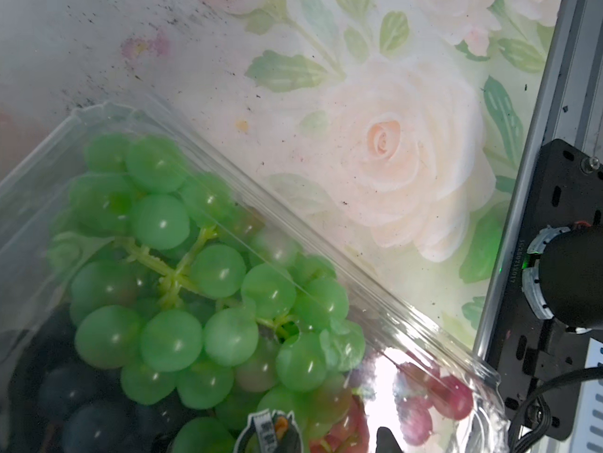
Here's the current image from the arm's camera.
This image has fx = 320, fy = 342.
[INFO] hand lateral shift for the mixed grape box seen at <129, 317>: Left by 0.067 m.
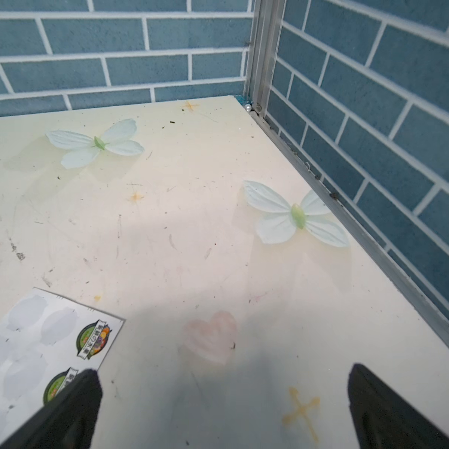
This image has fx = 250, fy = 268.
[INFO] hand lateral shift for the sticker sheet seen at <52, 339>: Left by 0.110 m.
